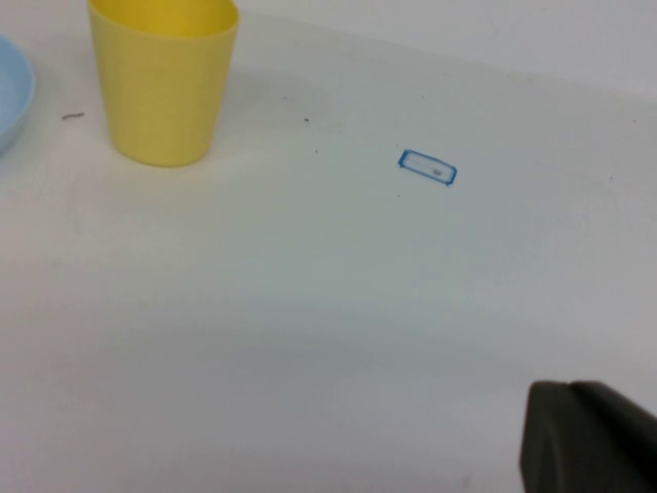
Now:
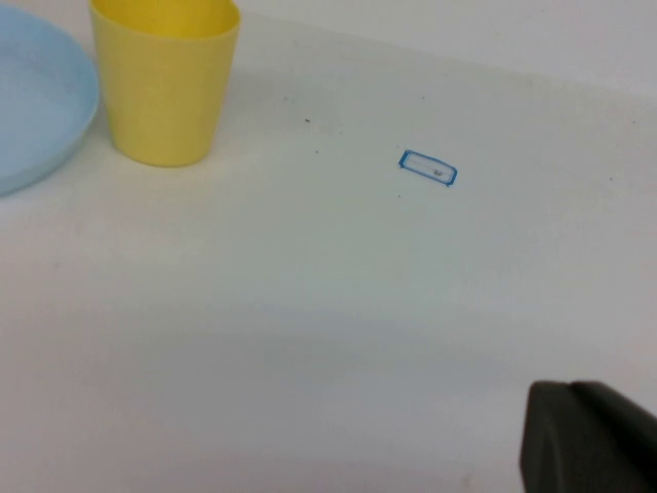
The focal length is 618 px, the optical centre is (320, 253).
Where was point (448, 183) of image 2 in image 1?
[447, 182]
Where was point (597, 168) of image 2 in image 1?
[598, 168]
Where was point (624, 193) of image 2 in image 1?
[624, 192]
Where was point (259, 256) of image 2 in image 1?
[258, 256]
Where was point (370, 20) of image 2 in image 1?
[369, 19]
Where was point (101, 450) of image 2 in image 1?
[99, 451]
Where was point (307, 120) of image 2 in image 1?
[306, 119]
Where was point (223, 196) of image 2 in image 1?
[222, 196]
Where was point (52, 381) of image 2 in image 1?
[51, 382]
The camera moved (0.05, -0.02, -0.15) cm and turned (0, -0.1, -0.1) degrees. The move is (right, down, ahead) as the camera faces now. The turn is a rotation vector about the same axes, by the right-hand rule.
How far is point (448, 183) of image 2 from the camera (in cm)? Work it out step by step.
In image 1: (447, 182)
Lens distortion: small
Without the rotation = (447, 182) rotated by (0, 0.1, 0.1) degrees = (448, 182)
Disparity in y = 182 - 183 = -1 px, too small to triangulate
Estimated depth ≈ 38.3 cm
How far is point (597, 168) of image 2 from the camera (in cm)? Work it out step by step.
In image 1: (598, 168)
Lens distortion: small
Without the rotation = (598, 168) rotated by (0, 0.1, 0.1) degrees = (599, 168)
Disparity in x = 599 - 597 = 2 px, too small to triangulate
Estimated depth ≈ 43.4 cm
